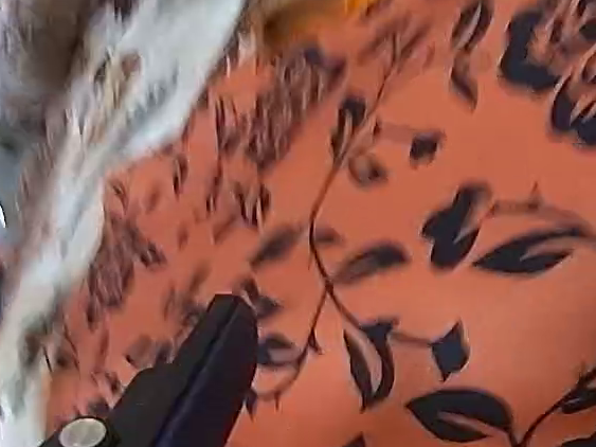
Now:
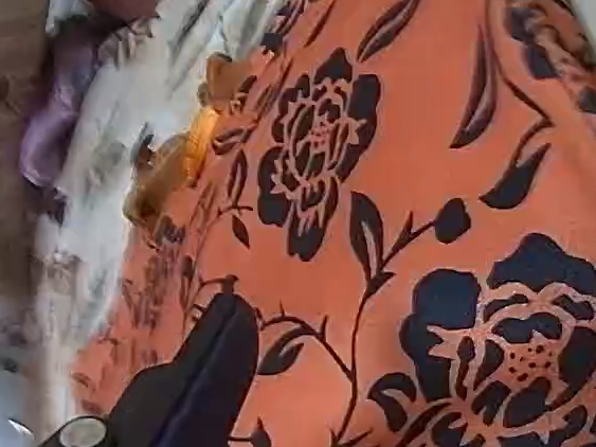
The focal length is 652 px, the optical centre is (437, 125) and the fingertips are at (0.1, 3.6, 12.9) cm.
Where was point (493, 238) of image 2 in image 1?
out of view
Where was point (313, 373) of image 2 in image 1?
[578, 289]
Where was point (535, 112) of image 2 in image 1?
out of view
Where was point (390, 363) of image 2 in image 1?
out of view
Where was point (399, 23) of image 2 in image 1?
out of view
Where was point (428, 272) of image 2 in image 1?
out of view
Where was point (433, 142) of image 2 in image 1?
out of view
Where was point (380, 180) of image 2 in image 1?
out of view
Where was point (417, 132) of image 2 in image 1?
out of view
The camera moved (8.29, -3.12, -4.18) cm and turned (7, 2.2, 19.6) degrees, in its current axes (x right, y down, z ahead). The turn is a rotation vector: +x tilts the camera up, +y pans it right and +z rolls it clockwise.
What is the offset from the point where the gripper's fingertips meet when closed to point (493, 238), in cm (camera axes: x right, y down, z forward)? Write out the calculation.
Match in image 1: out of view, so can't triangulate
Depth ≈ 14.9 cm
Right of the camera = (x - centre x) * depth / focal length = (493 - 437) * 14.9 / 652 = 1.3 cm
Down from the camera = (y - centre y) * depth / focal length = (238 - 125) * 14.9 / 652 = 2.6 cm
From the fingertips = (right, down, depth) - fingertips = (1.3, 2.6, 14.9) - (0.1, 3.6, 12.9) = (1.2, -1.0, 2.0) cm
Is that point where the fingertips would close? no
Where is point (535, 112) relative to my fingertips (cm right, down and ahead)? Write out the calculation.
Match in image 1: out of view, so can't triangulate
Depth ≈ 15.1 cm
Right of the camera = (x - centre x) * depth / focal length = (535 - 437) * 15.1 / 652 = 2.3 cm
Down from the camera = (y - centre y) * depth / focal length = (112 - 125) * 15.1 / 652 = -0.3 cm
From the fingertips = (right, down, depth) - fingertips = (2.3, -0.3, 15.1) - (0.1, 3.6, 12.9) = (2.2, -3.9, 2.2) cm
Is that point where the fingertips would close? no
